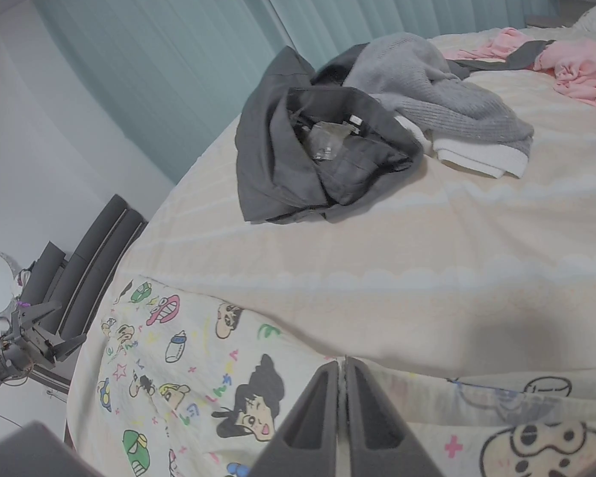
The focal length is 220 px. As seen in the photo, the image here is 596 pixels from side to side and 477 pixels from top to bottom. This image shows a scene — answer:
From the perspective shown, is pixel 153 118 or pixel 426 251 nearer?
pixel 426 251

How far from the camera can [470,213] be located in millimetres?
133

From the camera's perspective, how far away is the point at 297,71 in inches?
8.89

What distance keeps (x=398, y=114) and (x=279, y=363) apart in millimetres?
226

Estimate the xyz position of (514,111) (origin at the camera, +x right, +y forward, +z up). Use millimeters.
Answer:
(257, 169, 164)

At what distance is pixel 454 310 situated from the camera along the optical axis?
105mm

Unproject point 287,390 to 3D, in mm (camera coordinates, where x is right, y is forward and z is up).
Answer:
(-9, 117, -91)

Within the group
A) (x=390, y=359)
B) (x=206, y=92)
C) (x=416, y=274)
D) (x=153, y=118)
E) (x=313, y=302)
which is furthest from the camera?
(x=153, y=118)

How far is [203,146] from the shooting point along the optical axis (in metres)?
1.745

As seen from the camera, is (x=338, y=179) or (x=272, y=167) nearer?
(x=338, y=179)

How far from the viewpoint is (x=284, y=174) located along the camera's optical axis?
0.205 metres

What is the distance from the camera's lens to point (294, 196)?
8.05 inches

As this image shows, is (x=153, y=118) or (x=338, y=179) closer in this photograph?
(x=338, y=179)

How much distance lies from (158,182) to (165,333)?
222.2 cm

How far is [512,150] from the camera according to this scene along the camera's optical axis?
0.125 m

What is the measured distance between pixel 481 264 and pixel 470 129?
4.60 inches

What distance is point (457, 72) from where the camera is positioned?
0.270m

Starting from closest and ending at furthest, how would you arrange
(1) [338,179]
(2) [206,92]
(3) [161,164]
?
1. (1) [338,179]
2. (2) [206,92]
3. (3) [161,164]

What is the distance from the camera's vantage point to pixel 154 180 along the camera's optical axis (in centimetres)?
193.8

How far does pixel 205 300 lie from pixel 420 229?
0.724 feet

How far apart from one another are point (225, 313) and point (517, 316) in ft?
0.709

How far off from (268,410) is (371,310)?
95 millimetres

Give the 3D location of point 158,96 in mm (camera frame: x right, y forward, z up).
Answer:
(-1084, 1395, 1061)
